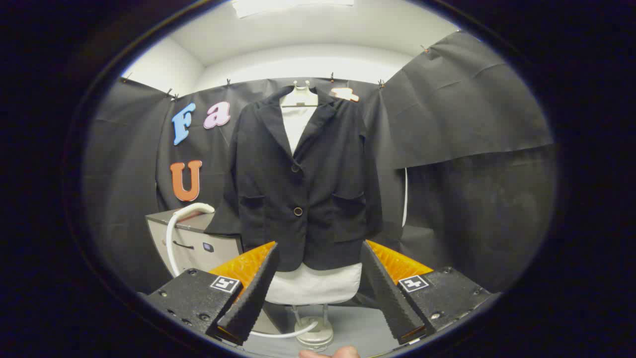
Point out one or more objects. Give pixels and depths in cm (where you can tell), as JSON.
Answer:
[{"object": "thin white cord", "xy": [283, 335]}, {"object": "black blazer", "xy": [302, 179], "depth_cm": 40.6}, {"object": "white shirt", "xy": [296, 122], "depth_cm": 44.8}, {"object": "white steamer hose", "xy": [169, 234]}, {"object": "grey cabinet", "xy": [198, 238], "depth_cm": 36.9}]

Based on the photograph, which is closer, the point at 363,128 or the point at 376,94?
the point at 363,128

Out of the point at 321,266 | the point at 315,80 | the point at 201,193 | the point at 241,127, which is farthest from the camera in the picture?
the point at 315,80

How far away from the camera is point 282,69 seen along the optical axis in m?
0.903

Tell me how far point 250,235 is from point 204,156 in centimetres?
78.7

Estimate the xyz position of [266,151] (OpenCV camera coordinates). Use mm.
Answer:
(-150, -92, 404)

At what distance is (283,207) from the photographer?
392 millimetres

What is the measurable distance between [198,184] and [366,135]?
1.002 meters

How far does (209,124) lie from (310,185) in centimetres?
92.8

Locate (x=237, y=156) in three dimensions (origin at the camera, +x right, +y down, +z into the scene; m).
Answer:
(-0.252, -0.084, 0.420)

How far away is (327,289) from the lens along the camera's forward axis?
0.359 metres

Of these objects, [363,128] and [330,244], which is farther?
[363,128]

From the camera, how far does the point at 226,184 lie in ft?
1.514

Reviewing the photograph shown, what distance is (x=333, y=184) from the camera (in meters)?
0.413

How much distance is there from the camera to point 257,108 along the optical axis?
1.440ft

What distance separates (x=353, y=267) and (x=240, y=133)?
1.862 feet

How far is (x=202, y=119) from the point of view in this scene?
780mm

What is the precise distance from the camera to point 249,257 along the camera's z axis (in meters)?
0.107
